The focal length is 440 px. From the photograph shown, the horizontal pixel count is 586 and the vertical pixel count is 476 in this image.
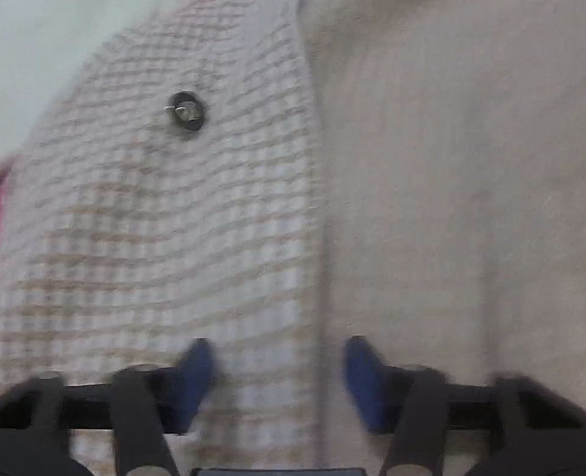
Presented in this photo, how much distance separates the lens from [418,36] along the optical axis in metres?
0.237

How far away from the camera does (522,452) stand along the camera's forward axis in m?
0.056

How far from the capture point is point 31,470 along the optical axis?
0.050 m

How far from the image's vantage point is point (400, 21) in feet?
0.809

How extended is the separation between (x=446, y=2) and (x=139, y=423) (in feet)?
0.903

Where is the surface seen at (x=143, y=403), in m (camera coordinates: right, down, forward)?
(-0.029, 0.032, 0.080)

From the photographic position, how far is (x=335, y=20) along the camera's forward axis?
0.252 m

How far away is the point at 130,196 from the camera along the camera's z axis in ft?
0.692

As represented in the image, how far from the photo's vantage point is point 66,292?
0.182 metres

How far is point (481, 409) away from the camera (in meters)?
0.079

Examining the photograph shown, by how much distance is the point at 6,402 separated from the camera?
7.4 cm

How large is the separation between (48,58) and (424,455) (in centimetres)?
54.6

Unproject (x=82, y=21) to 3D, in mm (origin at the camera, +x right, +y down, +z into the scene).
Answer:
(-261, -271, 471)

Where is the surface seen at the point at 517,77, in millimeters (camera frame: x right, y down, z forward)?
(111, -79, 192)
